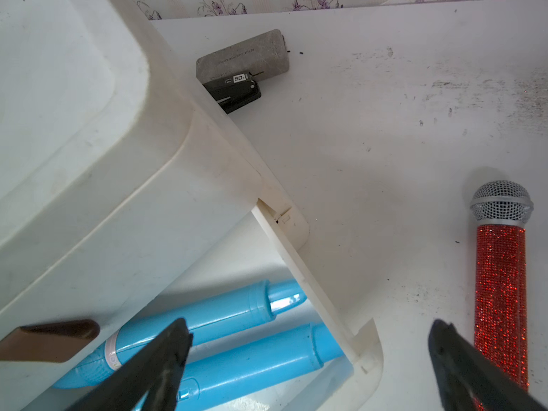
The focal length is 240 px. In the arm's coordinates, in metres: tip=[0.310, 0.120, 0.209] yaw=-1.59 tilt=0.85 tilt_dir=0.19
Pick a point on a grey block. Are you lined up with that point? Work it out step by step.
Grey block: at (259, 56)
Spot straight below the gripper: (344, 307)
Error right in the picture ≈ -0.119 m
Error up in the picture ≈ 0.354 m
Picture right, in the arm's axes = (cos(yaw), sin(yaw)) = (cos(-1.59), sin(-1.59)) = (-0.019, -1.000)
Picture up, in the arm's axes = (-sin(yaw), cos(yaw)) = (1.000, -0.019)
Move = error right × picture right + error up × picture up = -0.119 × (-0.019, -1.000) + 0.354 × (1.000, -0.019) = (0.356, 0.112) m
Goal = tip + move = (0.310, 0.120) + (0.356, 0.112) = (0.666, 0.232) m
Distance to move = √(0.356² + 0.112²) = 0.373 m
Lined up (within 0.02 m)? 0.373 ≥ 0.02, so no
